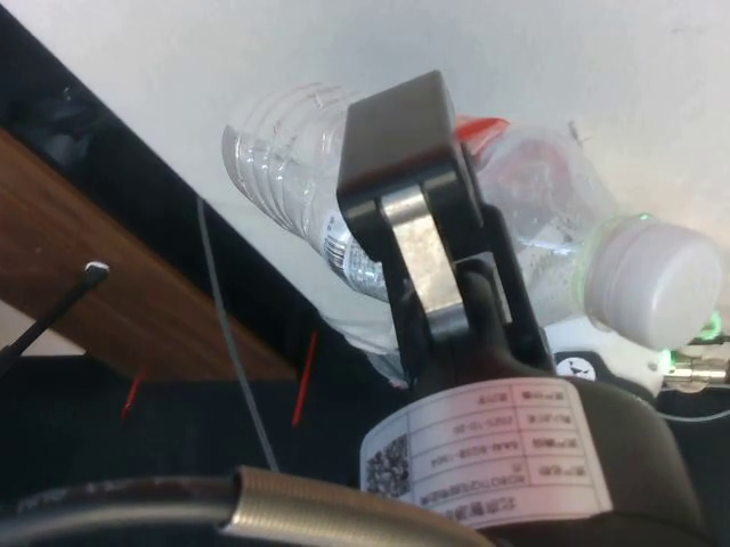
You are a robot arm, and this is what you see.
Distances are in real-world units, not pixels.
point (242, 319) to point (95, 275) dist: 23.6 centimetres
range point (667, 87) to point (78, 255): 76.5 centimetres
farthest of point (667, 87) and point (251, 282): point (251, 282)
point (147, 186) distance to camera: 81.4 centimetres
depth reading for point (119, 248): 91.0 centimetres
